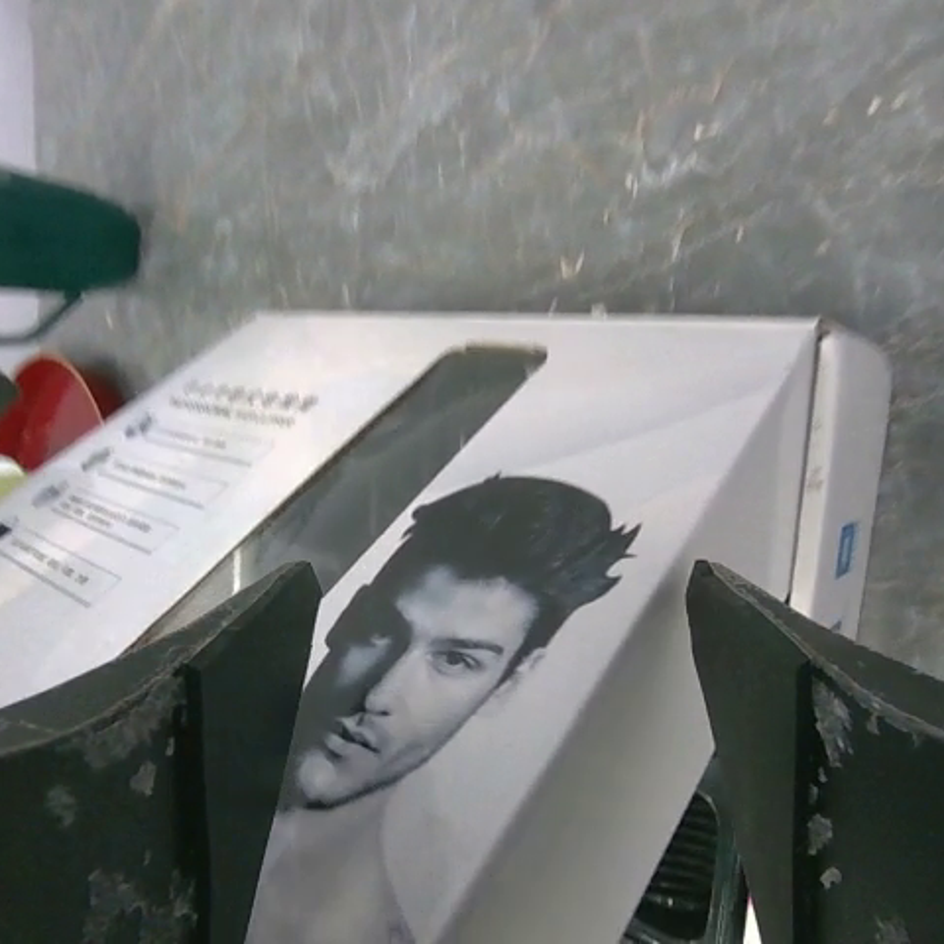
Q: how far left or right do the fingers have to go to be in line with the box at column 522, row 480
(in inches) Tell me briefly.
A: My estimate is 0.2 inches right.
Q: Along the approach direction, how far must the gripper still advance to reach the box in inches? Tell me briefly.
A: It's 1.5 inches.
